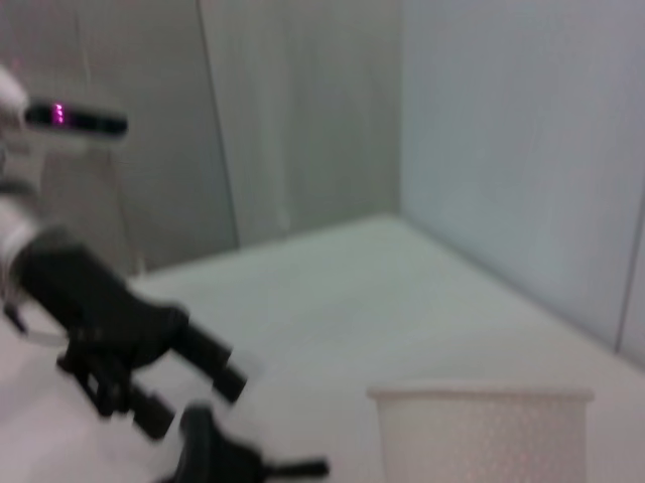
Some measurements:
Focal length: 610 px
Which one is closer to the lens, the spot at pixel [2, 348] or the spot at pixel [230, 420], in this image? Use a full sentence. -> Of the spot at pixel [2, 348] and the spot at pixel [230, 420], the one in front from the camera's view is the spot at pixel [230, 420].
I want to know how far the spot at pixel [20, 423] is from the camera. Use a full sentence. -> Relative to the camera, the spot at pixel [20, 423] sits at a depth of 0.533 m.
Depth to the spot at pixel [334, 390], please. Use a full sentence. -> The camera is separated from the spot at pixel [334, 390] by 0.540 m.
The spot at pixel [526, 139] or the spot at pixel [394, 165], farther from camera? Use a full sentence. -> As for the spot at pixel [526, 139] and the spot at pixel [394, 165], the farther away is the spot at pixel [394, 165].
